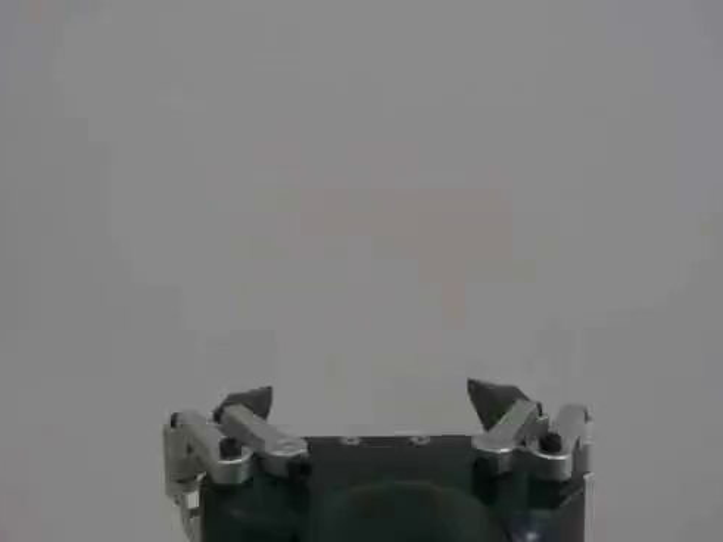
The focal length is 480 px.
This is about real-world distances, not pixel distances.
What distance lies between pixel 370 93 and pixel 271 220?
0.447 ft

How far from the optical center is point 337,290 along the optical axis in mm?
431

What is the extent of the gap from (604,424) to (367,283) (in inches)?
11.81

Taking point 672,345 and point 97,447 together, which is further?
point 672,345

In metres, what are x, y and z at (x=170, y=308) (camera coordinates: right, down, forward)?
(-0.165, 0.032, 0.408)

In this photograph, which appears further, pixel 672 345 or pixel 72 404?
pixel 672 345

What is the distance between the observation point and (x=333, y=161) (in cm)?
41.4

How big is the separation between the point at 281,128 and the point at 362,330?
0.190 m

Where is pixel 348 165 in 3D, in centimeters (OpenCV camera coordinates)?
(-1.2, -9.1, 41.6)

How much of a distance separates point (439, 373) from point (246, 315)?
19.0 cm

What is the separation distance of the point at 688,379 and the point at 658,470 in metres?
0.106

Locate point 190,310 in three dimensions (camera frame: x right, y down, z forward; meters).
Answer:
(-0.148, 0.034, 0.411)

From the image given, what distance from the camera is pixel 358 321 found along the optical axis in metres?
0.440

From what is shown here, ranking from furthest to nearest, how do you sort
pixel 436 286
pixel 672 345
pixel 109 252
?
1. pixel 672 345
2. pixel 436 286
3. pixel 109 252

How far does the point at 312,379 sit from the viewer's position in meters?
0.441

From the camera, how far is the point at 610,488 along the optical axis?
517 millimetres

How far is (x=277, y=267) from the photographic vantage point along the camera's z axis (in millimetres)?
419

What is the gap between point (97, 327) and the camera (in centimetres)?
40.0

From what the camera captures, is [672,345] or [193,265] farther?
[672,345]

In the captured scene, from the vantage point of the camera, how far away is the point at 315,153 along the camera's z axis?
0.410 m

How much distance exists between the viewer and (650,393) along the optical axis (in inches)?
20.00

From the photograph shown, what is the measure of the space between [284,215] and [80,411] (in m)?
0.247

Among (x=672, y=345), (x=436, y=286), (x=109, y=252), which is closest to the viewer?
(x=109, y=252)
